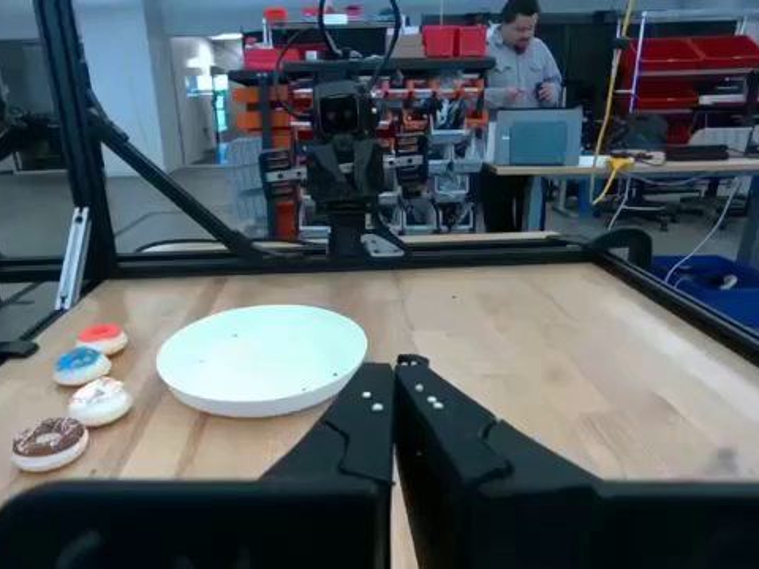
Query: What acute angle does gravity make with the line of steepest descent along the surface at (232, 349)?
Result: 85°
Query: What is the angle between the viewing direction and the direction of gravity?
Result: 69°
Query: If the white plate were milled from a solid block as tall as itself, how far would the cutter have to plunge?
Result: 0.014 m
